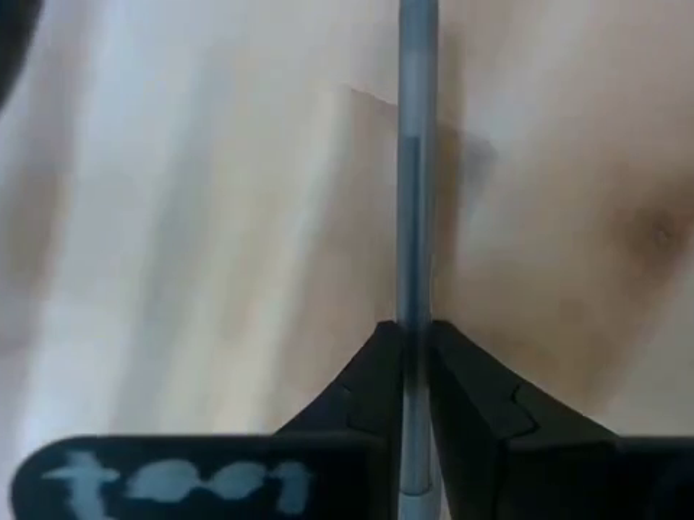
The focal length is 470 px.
**Question:** I'd like the distance from the camera to the thin grey pen at [415, 217]. Use centimeters. Just the number.
**Answer:** 10.7

**Question:** Quick one: depth of the spot at pixel [54, 314]? Use centimeters. Just the number.
**Answer:** 18.3

**Question:** Compute the depth of the spot at pixel [302, 312] in camera coordinates. Use centimeters. Just the number.
**Answer:** 13.1

